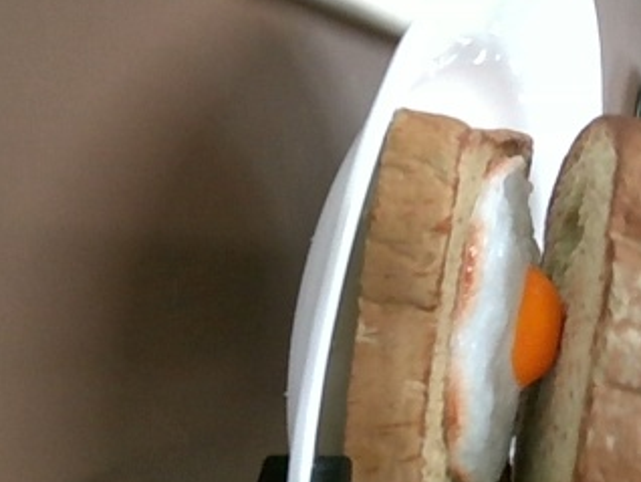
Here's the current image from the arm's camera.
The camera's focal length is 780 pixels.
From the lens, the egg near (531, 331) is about 0.196 m away.
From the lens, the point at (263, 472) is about 0.156 m away.
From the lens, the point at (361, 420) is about 0.163 m away.
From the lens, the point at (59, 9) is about 0.163 m away.
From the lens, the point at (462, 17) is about 0.186 m away.
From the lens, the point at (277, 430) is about 0.248 m away.
